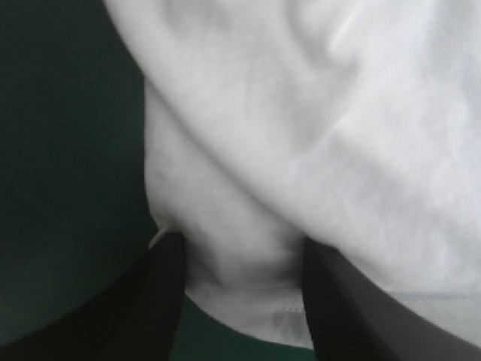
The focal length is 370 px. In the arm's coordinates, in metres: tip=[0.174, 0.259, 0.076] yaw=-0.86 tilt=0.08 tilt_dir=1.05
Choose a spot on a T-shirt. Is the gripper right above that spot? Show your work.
T-shirt: pixel (248, 301)
Spot straight below the gripper: (243, 260)
Error right in the picture ≈ 0.002 m
Error up in the picture ≈ -0.013 m
Picture right, in the arm's axes = (cos(yaw), sin(yaw)) = (cos(-0.86), sin(-0.86)) = (0.652, -0.758)
Picture up, in the arm's axes = (-sin(yaw), cos(yaw)) = (0.758, 0.652)
Move = error right × picture right + error up × picture up = 0.002 × (0.652, -0.758) + (-0.013) × (0.758, 0.652) = (-0.009, -0.010) m
New position = tip + move = (0.174, 0.259) + (-0.009, -0.010) = (0.165, 0.249) m
Length of the move = √((-0.009)² + (-0.010)²) = 0.013 m
Lined up (within 0.02 m)? 0.013 < 0.02, so yes
